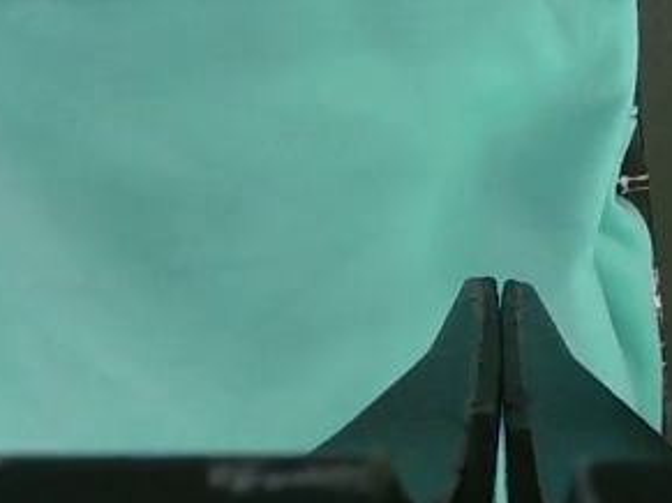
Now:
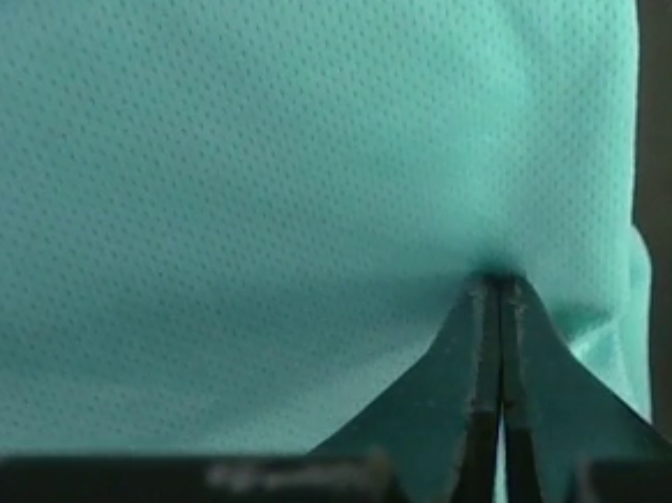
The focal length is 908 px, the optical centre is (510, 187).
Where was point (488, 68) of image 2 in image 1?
[581, 48]
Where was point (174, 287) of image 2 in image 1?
[368, 162]
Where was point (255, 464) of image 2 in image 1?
on the gripper
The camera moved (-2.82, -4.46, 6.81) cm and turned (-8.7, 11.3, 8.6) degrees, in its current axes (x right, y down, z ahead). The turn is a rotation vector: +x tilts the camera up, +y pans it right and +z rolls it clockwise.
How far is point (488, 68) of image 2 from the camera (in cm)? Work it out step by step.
In image 1: (581, 48)
Lens distortion: small
Without the rotation = (581, 48) rotated by (8.7, -11.3, -8.6) degrees = (368, -95)
Disparity in y = -95 − 68 = -163 px
Pixels from centre = -95 − 187 = -282 px
Depth = (focal length × move down − pixels from centre × move ahead) ÷ disparity = (908 × (-4.46) − (-282) × 6.81) ÷ (-163) = (-4049.68 − (-1920.42)) ÷ (-163) = -2129.26 ÷ (-163) = 13.1 cm
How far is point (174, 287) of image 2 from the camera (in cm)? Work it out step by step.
In image 1: (368, 162)
Lens distortion: small
Without the rotation = (368, 162) rotated by (8.7, -11.3, -8.6) degrees = (160, 55)
Disparity in y = 55 − 287 = -232 px
Pixels from centre = 55 − 187 = -132 px
Depth = (focal length × move down − pixels from centre × move ahead) ÷ disparity = (908 × (-4.46) − (-132) × 6.81) ÷ (-232) = (-4049.68 − (-898.92)) ÷ (-232) = -3150.76 ÷ (-232) = 13.6 cm
